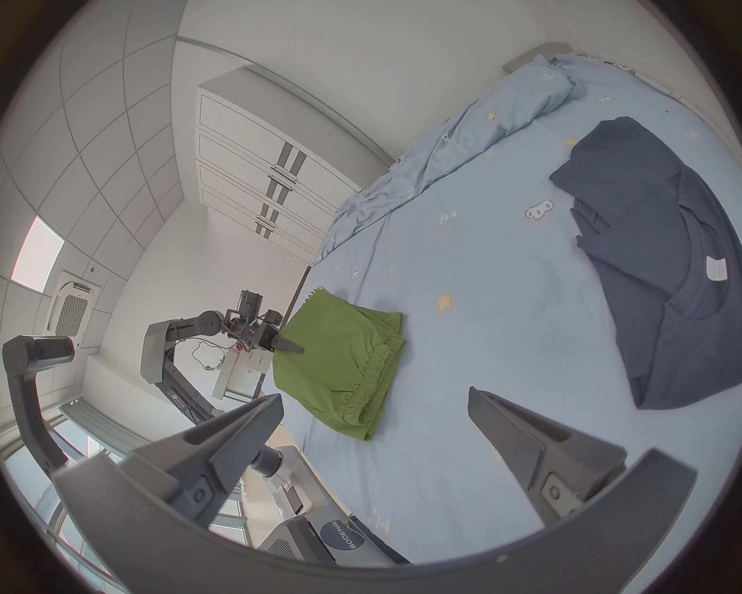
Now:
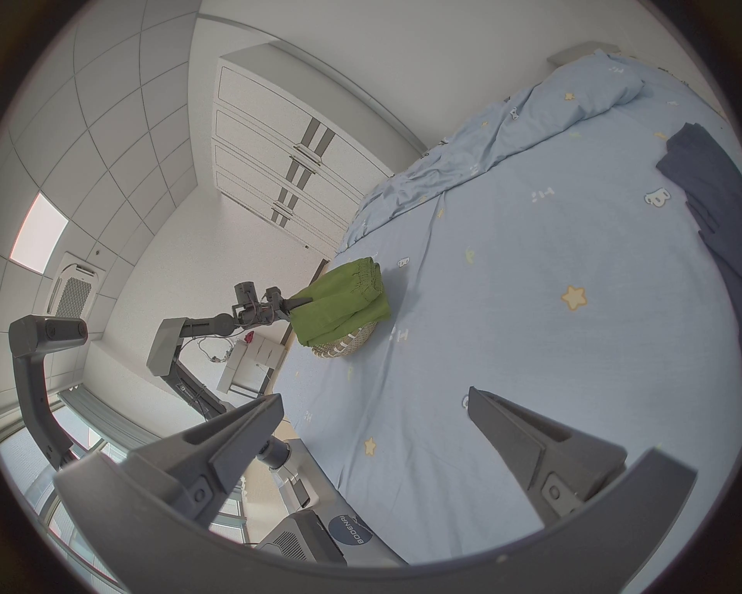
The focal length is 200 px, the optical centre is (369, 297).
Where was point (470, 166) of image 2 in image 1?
[408, 189]
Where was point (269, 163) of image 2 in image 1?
[250, 182]
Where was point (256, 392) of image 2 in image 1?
[250, 397]
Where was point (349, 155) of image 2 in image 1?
[321, 174]
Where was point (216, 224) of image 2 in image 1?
[203, 237]
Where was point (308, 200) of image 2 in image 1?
[288, 214]
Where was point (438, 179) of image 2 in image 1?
[385, 201]
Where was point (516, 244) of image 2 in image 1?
[420, 262]
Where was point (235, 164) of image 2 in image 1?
[219, 182]
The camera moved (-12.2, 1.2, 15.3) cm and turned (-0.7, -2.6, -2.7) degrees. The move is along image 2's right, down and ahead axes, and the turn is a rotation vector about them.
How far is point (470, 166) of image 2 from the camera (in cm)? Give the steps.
Same point in image 1: (408, 189)
Lens distortion: too large to triangulate
Depth: about 51.2 cm
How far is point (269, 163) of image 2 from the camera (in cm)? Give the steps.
Same point in image 1: (250, 182)
Lens distortion: too large to triangulate
Depth: about 139.3 cm
